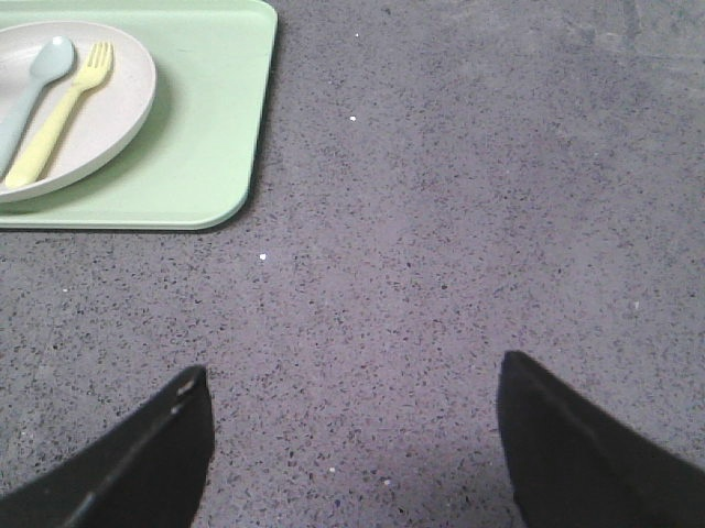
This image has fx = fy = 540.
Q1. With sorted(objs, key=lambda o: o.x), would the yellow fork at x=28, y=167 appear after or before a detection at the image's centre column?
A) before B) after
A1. A

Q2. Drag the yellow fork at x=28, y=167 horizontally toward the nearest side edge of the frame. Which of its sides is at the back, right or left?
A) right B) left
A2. A

